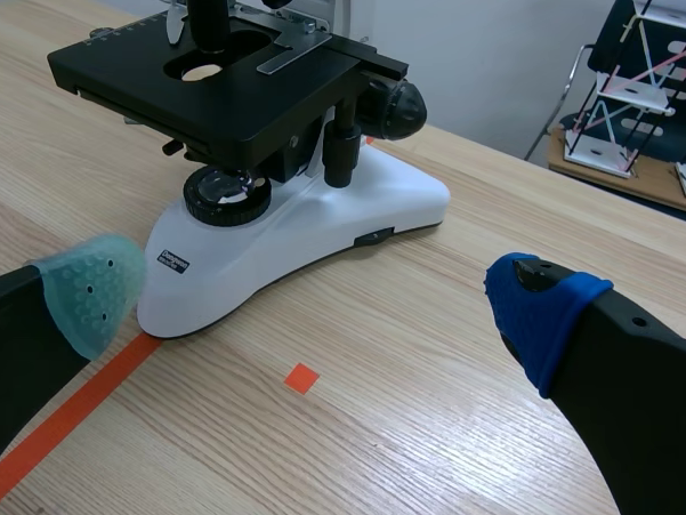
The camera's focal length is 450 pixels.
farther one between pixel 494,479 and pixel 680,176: Pixel 680,176
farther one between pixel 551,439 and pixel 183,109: Pixel 551,439
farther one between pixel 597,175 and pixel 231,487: Pixel 597,175
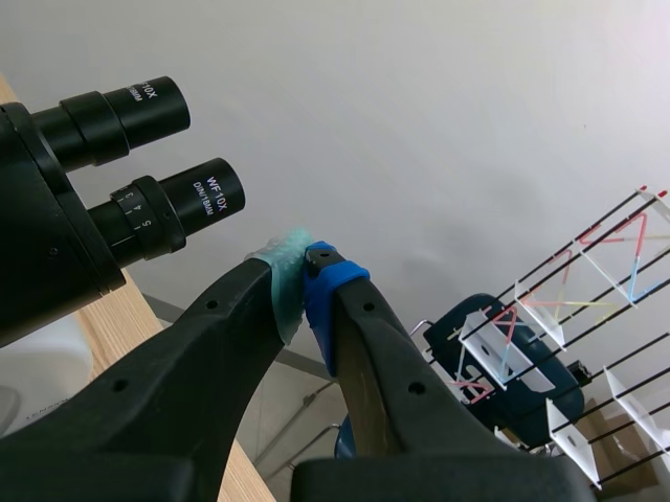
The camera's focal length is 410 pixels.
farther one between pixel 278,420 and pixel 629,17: Pixel 278,420
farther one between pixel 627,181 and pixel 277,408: Pixel 277,408
